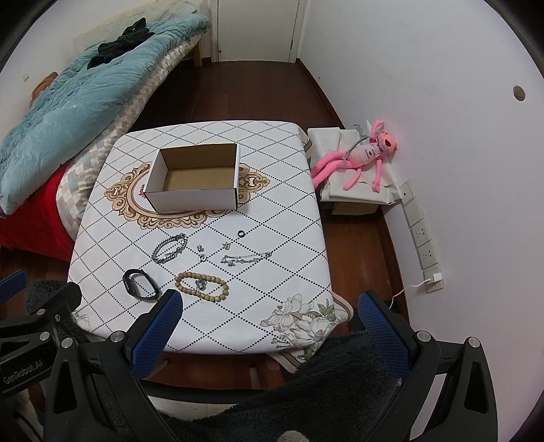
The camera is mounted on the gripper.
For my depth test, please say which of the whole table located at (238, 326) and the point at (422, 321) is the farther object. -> The point at (422, 321).
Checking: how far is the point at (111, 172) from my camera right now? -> 431 mm.
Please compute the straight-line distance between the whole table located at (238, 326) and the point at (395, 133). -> 911 mm.
